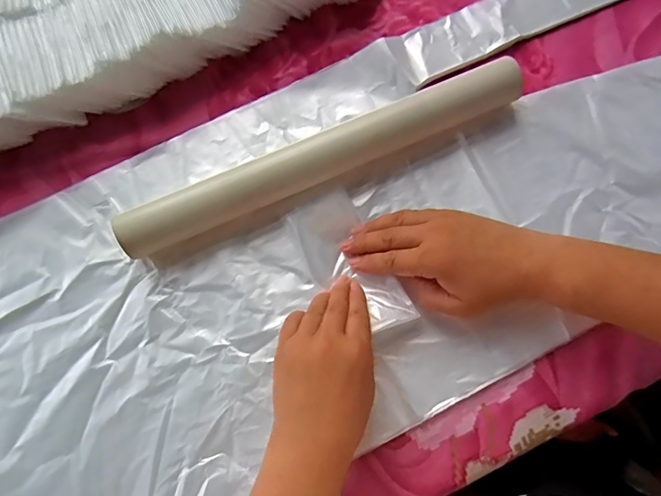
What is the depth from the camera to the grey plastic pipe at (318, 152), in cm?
36.2
